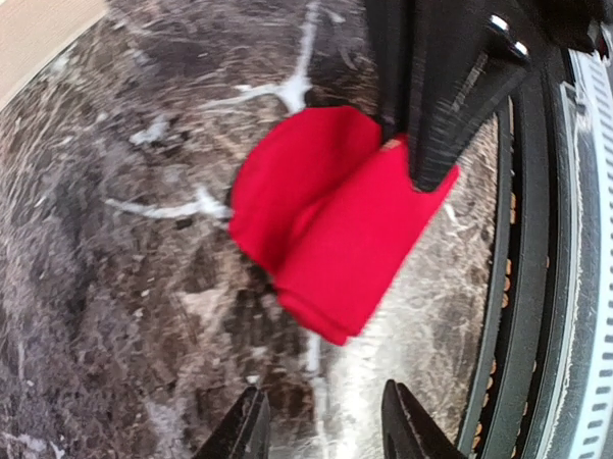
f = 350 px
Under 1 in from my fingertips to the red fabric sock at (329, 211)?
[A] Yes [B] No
[B] No
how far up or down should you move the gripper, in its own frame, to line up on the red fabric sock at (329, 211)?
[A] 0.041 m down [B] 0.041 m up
[B] 0.041 m up
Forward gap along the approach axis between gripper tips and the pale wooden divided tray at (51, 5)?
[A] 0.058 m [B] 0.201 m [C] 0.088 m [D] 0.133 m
[C] 0.088 m
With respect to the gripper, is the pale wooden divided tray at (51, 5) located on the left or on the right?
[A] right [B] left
[B] left
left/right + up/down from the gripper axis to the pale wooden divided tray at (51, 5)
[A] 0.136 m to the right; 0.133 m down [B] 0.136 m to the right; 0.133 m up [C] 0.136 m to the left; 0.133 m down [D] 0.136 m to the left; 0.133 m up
[D] 0.136 m to the left; 0.133 m up
